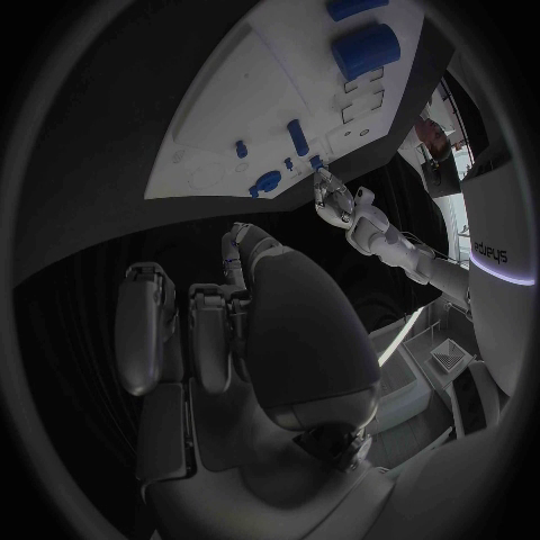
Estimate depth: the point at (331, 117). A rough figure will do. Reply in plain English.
I'd estimate 18 cm.
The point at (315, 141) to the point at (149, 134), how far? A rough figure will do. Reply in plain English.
About 26 cm apart.
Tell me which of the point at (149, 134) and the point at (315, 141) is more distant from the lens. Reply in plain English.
The point at (315, 141) is more distant.
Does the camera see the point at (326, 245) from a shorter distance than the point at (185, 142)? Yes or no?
No
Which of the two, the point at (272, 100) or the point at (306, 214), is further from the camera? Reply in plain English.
I'd go with the point at (306, 214).
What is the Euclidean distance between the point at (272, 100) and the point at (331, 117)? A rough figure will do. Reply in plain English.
~13 cm
